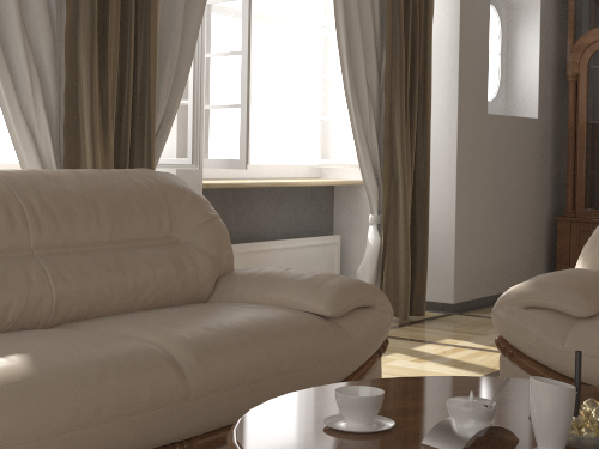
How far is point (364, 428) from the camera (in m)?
2.219
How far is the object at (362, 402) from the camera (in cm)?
222.9
